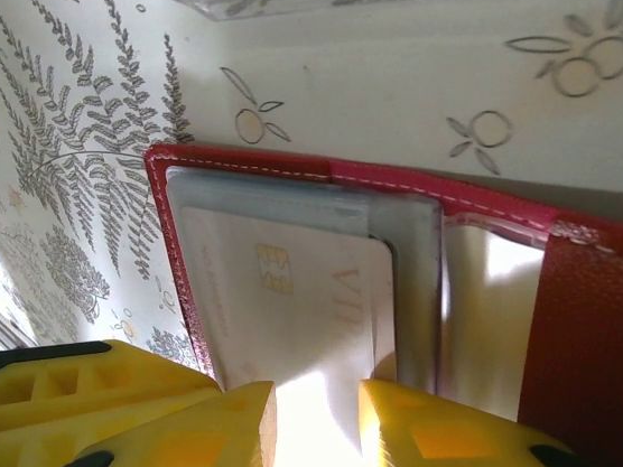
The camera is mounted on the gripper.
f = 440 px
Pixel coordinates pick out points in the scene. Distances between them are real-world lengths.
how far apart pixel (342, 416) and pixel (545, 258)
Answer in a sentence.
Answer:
My estimate is 0.062 m.
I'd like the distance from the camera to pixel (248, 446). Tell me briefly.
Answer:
0.064 m from the camera.
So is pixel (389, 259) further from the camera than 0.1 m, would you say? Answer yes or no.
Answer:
no
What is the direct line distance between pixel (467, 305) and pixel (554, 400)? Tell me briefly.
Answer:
Around 0.020 m.
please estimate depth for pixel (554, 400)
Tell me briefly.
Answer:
0.070 m from the camera.
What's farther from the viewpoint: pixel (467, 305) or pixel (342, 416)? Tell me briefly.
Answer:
Farther: pixel (342, 416)
